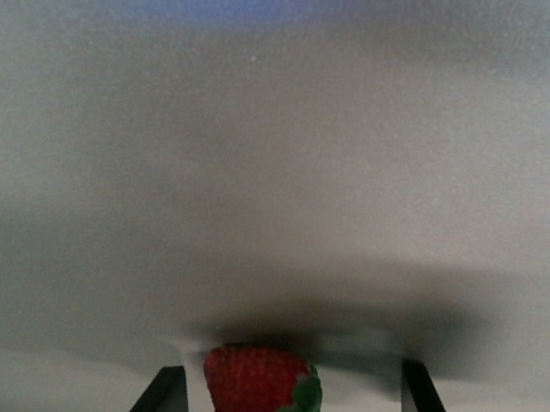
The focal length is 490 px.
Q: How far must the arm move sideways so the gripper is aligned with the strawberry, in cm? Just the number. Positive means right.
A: -0.6
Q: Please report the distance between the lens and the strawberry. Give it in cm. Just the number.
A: 13.5
